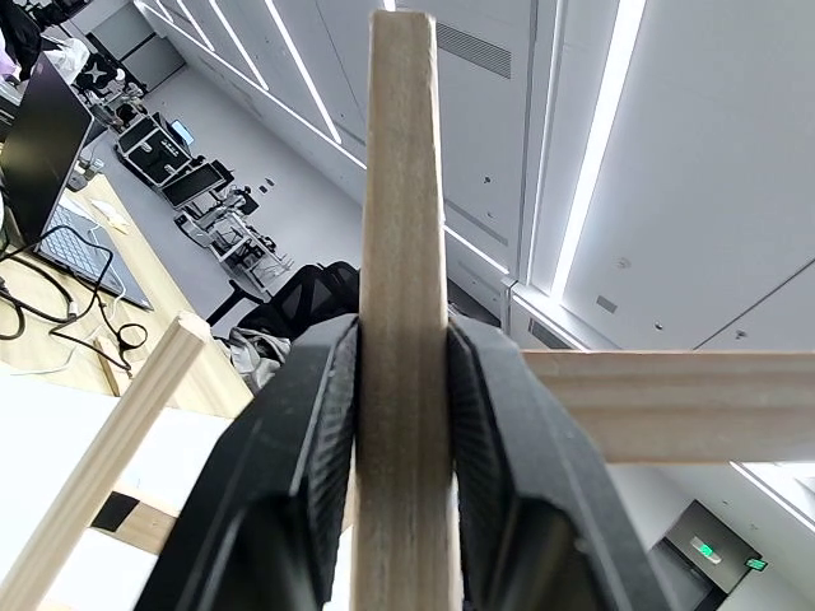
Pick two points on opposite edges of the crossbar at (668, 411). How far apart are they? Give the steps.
Physical size ≈ 3.3 cm
Edges: (668, 464), (669, 352)
Size in the image = √((669 - 668)² + (464 - 352)²) = 112 px
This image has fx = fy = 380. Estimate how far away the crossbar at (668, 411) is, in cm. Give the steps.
Depth = focal length × physical size / size in the image = 380 × 3.3 / 112 = 11.2 cm
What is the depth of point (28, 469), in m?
0.337
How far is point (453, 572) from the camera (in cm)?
7.9
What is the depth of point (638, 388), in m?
0.115
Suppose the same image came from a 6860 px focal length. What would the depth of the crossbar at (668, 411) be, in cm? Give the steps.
Depth = focal length × physical size / size in the image = 6860 × 3.3 / 112 = 202.1 cm
